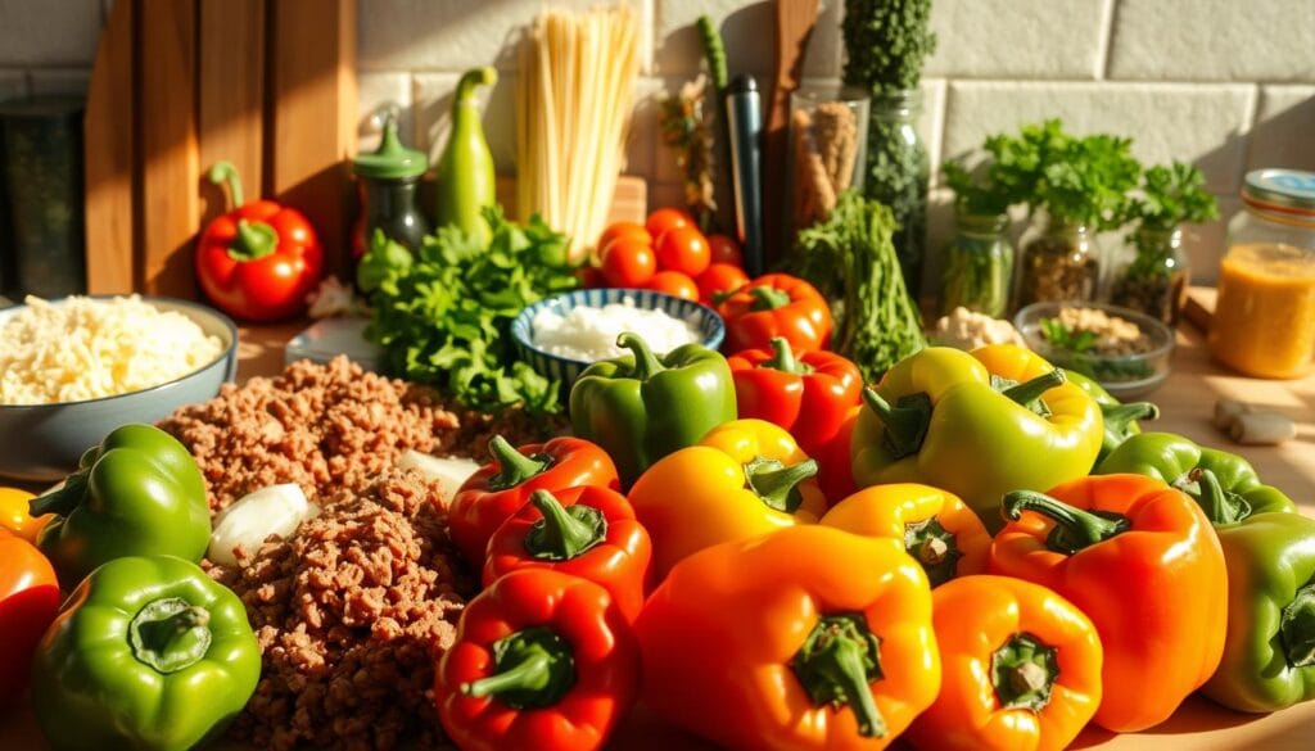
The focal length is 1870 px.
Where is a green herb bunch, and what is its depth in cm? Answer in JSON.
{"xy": [468, 308], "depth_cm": 107.1}
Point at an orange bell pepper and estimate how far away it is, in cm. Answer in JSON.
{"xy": [1128, 583], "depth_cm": 77.1}
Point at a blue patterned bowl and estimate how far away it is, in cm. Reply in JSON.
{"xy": [601, 299], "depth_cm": 113.3}
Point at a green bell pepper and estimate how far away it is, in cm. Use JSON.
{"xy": [976, 426], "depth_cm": 82.9}
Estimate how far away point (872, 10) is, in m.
1.137
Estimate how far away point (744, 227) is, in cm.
121.4
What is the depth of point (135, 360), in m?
0.984
